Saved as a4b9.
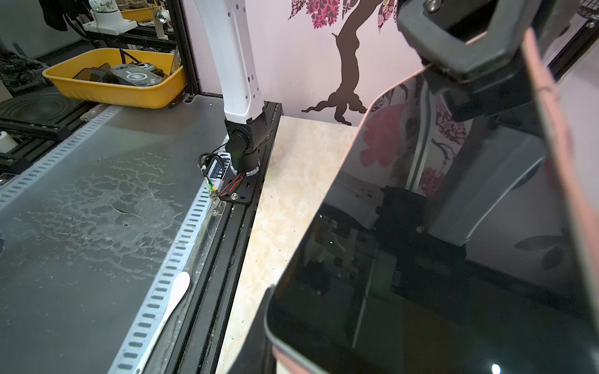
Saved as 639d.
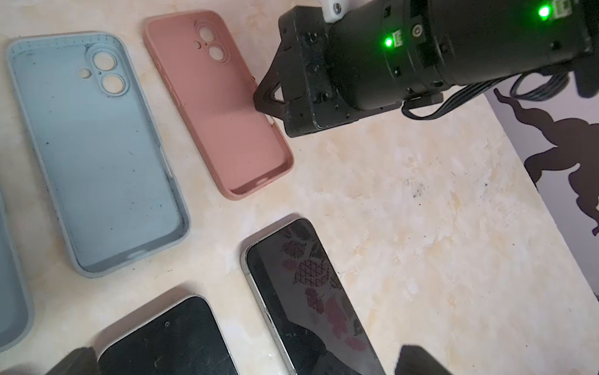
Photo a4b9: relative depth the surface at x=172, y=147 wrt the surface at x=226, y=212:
105 mm.
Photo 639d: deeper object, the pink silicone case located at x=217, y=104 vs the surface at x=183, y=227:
The pink silicone case located at x=217, y=104.
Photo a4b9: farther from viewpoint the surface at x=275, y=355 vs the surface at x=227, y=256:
The surface at x=227, y=256.
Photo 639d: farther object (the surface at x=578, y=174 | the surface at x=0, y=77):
The surface at x=578, y=174.
